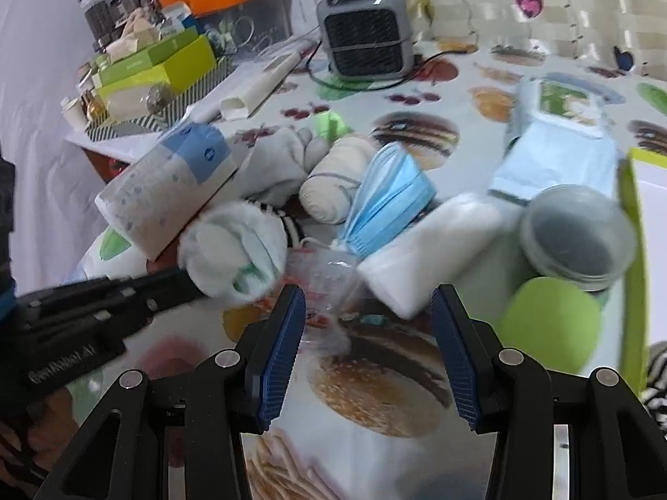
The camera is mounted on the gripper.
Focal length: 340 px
- Teleop here, how wide is the white cloth near column 429, row 255 so I can set the jaws (m)?
- Approx. 0.044 metres
- depth from camera for the green container near column 158, row 52
I need it in m.
- Approx. 0.490 metres
- What is the distance between the camera and the white cloth near column 429, row 255 (m)?
- Approx. 0.214 metres
- Compute the norm of the vector from the white cloth near column 429, row 255 to the green container near column 158, row 52. I need it in m.
- Approx. 0.598 metres
